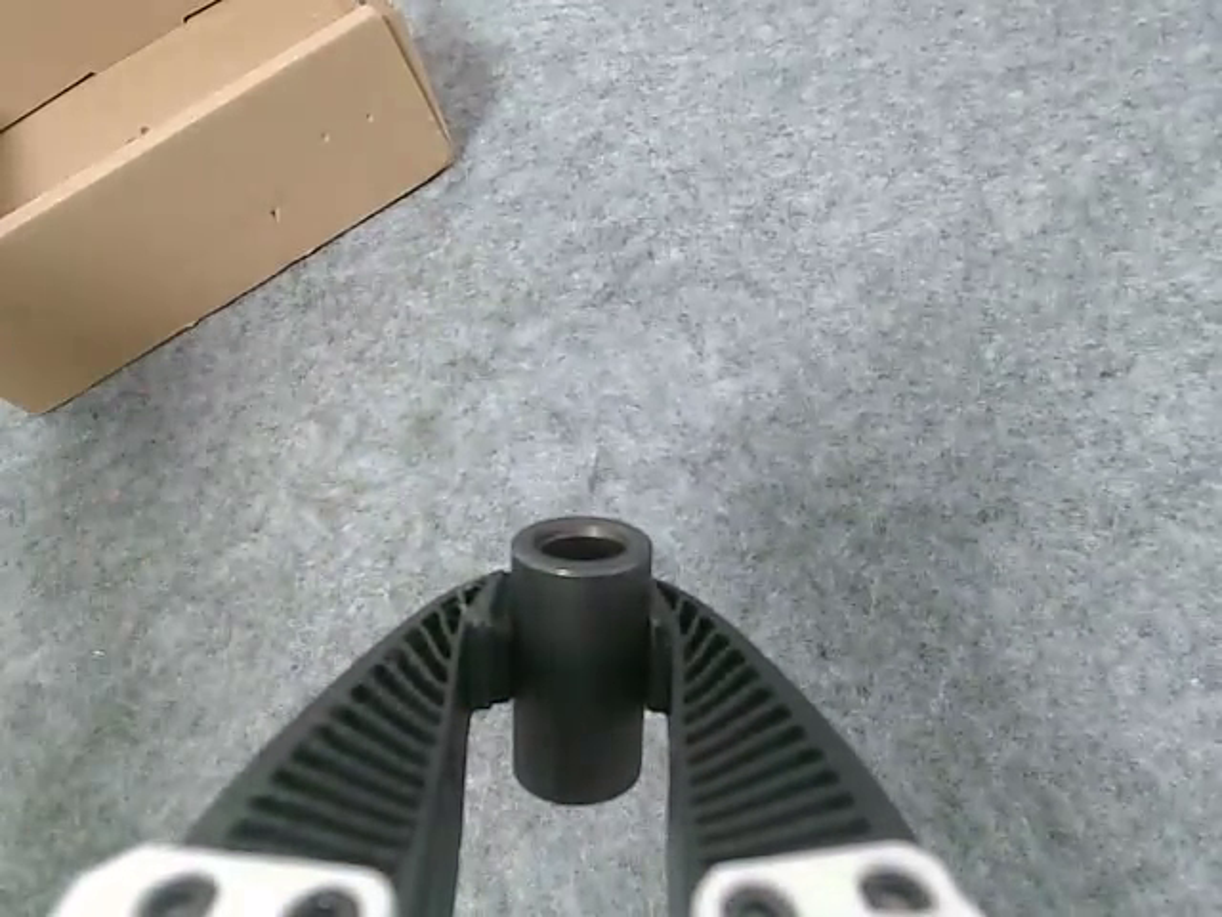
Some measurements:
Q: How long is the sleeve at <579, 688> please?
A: 4.3 centimeters.
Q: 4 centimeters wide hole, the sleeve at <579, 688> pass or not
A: Yes.
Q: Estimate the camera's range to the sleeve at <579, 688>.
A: 12.2 centimeters.
